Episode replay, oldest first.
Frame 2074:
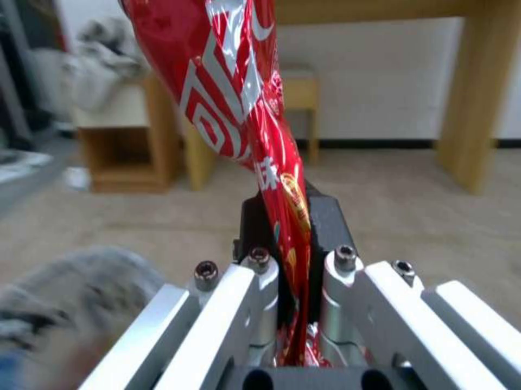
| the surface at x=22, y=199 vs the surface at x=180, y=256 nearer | the surface at x=180, y=256 |
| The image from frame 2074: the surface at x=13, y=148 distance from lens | 1.80 m |
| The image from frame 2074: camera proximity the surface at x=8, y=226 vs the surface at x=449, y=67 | the surface at x=8, y=226 |
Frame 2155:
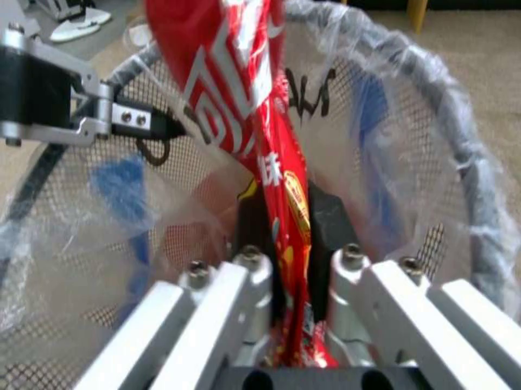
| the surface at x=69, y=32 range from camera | 1.49 m |
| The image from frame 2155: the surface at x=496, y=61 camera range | 1.01 m |
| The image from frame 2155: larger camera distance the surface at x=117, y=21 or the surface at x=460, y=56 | the surface at x=117, y=21 |
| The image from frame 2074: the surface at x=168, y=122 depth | 1.50 m |
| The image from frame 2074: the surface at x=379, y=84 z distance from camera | 1.57 m |
